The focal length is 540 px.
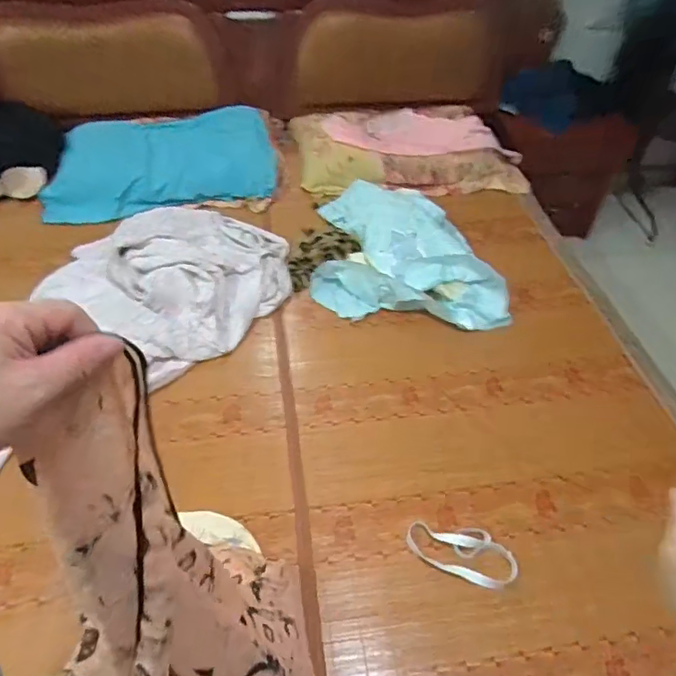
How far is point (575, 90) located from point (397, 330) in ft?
4.23

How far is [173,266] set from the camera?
4.385 feet

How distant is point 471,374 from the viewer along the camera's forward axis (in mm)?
1231

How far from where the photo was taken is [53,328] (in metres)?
0.31

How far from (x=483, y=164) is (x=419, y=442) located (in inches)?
40.24

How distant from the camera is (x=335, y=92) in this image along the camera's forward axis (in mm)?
2344

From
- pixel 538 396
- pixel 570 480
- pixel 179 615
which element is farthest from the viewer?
pixel 538 396

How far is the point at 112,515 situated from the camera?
399 mm

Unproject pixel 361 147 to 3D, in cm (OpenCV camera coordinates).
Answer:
(7.6, -61.6, 176.0)

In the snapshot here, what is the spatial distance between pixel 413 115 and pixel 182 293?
3.548ft

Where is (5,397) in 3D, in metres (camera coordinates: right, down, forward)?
(-0.172, 0.031, 0.282)

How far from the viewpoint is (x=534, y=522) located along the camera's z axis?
3.434 feet

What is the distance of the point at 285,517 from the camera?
1.02 m

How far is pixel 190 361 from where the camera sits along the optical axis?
4.095 ft

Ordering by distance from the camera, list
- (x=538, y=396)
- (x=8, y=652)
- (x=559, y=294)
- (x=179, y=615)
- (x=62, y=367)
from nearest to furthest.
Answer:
(x=62, y=367)
(x=179, y=615)
(x=8, y=652)
(x=538, y=396)
(x=559, y=294)

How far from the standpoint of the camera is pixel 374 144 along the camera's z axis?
1767mm

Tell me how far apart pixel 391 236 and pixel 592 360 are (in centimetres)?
58.1

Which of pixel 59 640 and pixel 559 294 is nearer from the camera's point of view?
pixel 59 640

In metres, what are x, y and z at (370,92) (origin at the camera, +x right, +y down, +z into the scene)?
(0.138, -1.038, 2.308)

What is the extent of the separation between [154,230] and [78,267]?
209 mm

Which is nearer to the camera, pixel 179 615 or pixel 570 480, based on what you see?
pixel 179 615

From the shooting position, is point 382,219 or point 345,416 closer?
point 345,416

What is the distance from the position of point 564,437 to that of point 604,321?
1.131 ft
